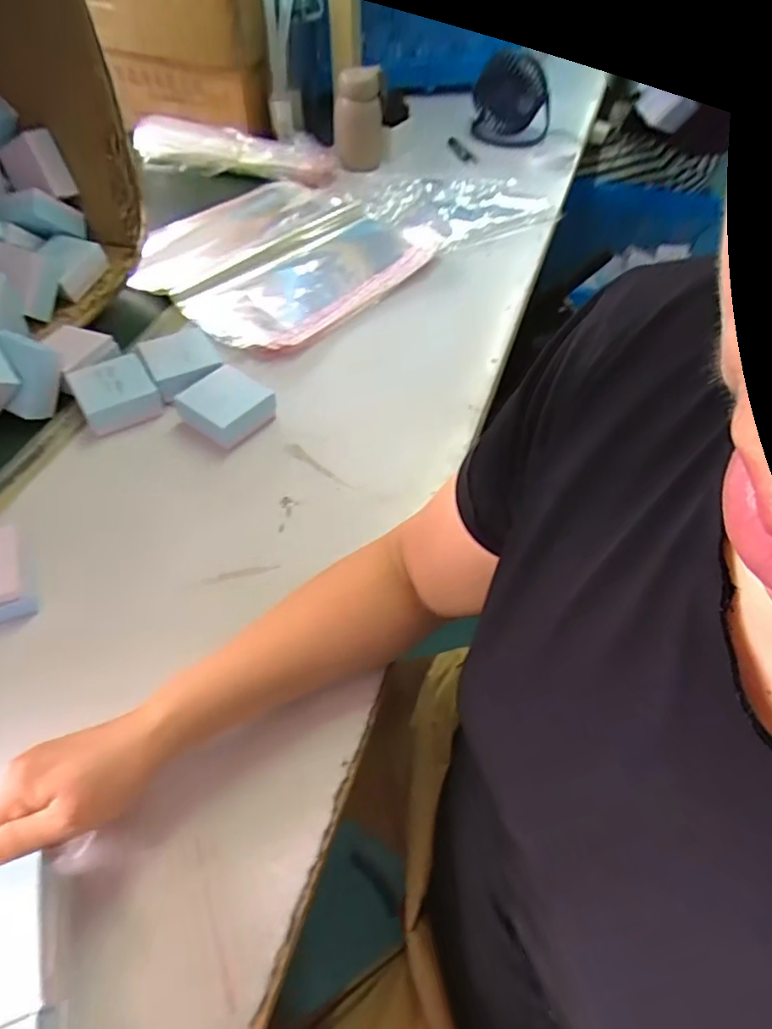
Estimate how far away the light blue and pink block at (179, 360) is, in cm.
66.8
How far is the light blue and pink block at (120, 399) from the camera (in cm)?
64.4
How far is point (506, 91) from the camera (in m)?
1.092
